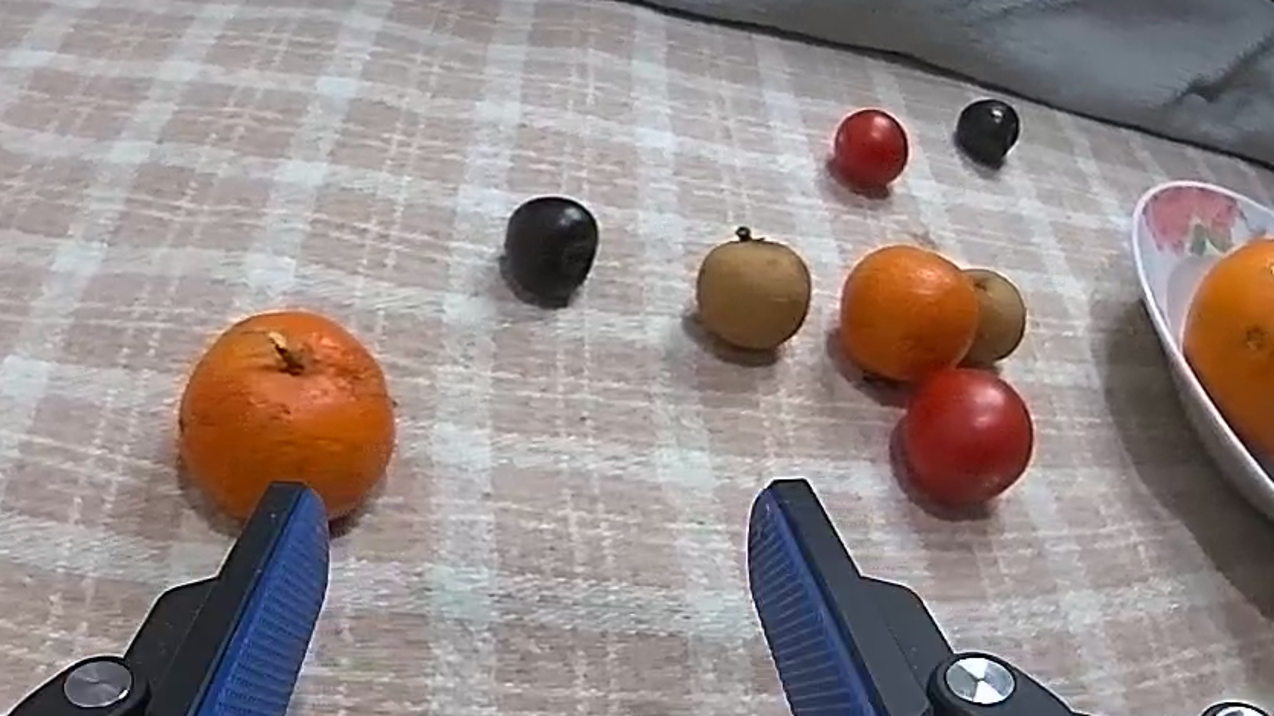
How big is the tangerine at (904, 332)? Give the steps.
True size ≈ 3.4 cm
Edges: (895, 381), (922, 247)
Size in pixels = √((922 − 895)² + (381 − 247)²) = 137 px
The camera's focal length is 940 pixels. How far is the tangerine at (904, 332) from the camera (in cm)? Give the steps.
Depth = focal length × true size ÷ size in pixels = 940 × 3.4 ÷ 137 = 23.3 cm
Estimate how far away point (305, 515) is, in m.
0.115
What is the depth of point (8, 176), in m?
0.218
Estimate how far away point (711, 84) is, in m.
0.317
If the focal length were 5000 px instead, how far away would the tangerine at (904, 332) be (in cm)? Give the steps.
Depth = focal length × true size ÷ size in pixels = 5000 × 3.4 ÷ 137 = 124.1 cm
